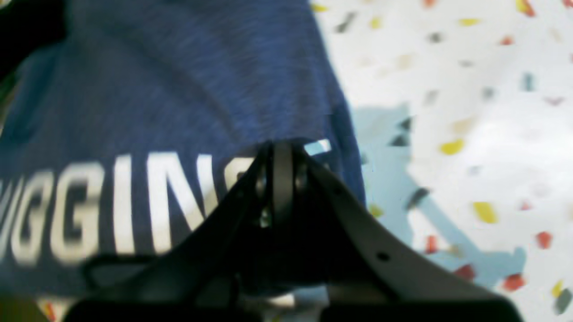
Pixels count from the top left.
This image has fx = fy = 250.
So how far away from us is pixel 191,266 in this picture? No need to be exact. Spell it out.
fifty-seven millimetres
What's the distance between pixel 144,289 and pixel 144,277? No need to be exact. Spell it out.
four millimetres
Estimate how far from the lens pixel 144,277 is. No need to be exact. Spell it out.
fifty-three millimetres
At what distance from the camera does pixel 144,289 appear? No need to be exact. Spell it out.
fifty millimetres
